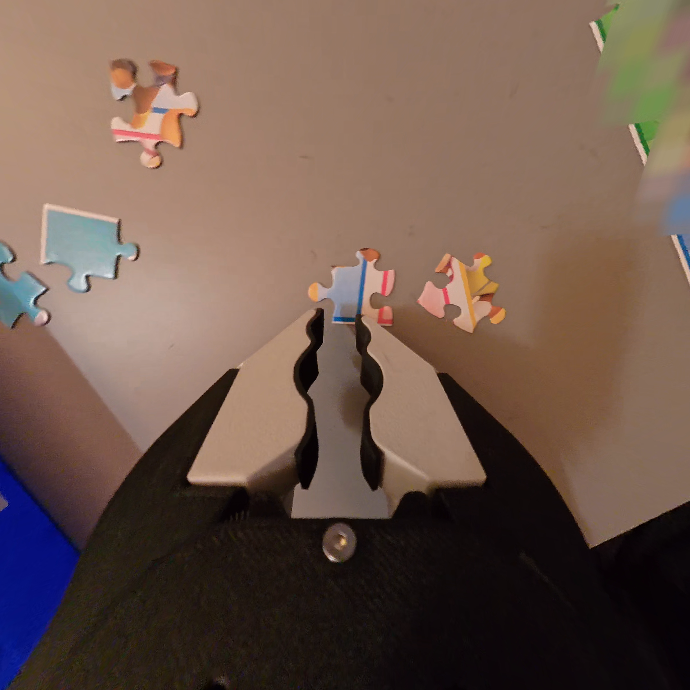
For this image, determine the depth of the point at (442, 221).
7in
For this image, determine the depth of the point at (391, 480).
3in
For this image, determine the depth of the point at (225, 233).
6in
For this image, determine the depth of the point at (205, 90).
6in
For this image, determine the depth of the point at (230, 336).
7in
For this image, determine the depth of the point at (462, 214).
6in
